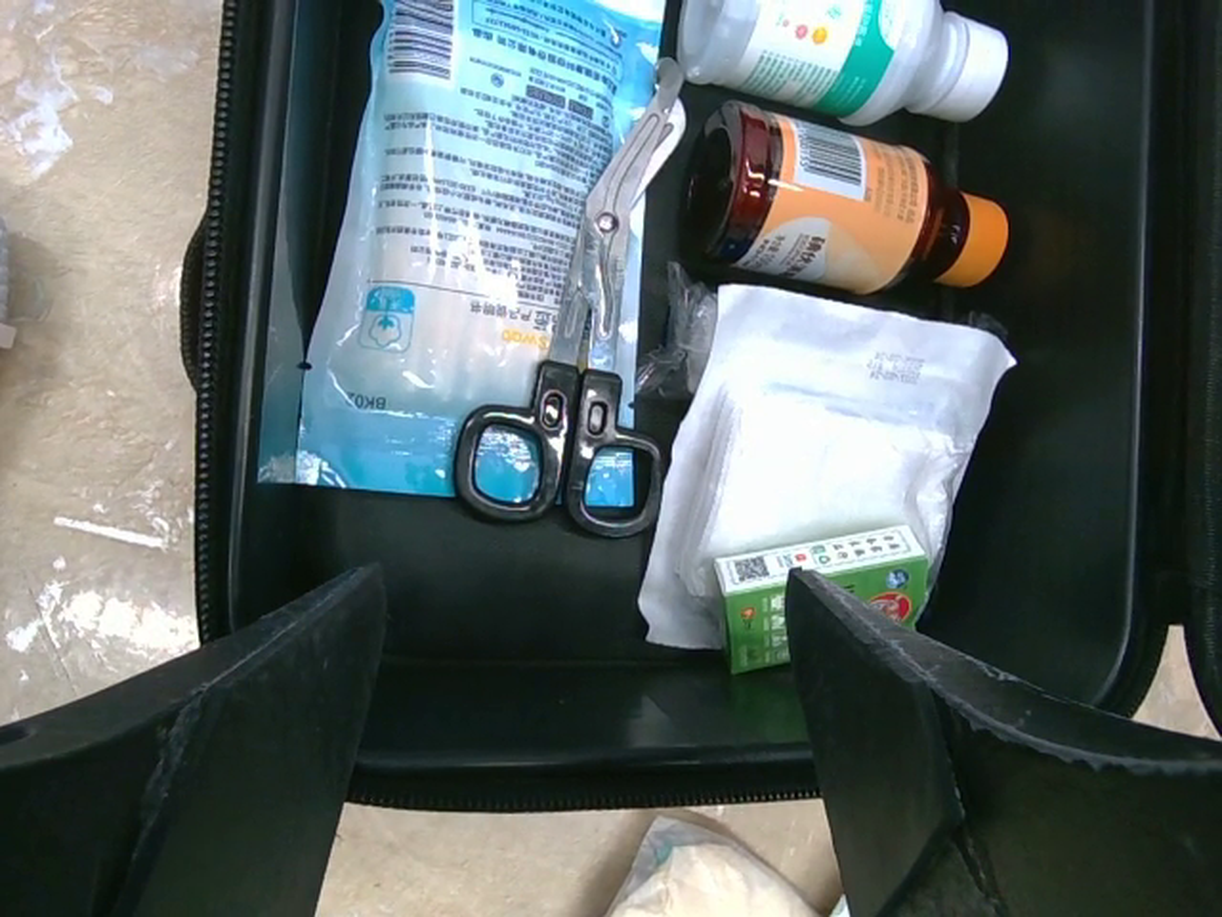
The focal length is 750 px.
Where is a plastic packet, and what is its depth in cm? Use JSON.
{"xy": [503, 109], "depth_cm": 20.2}
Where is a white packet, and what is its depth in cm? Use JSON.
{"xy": [875, 371], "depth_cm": 21.4}
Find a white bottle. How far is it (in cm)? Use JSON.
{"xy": [860, 62], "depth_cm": 21.9}
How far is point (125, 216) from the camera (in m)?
0.197
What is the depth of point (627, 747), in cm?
15.8
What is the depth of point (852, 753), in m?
0.109
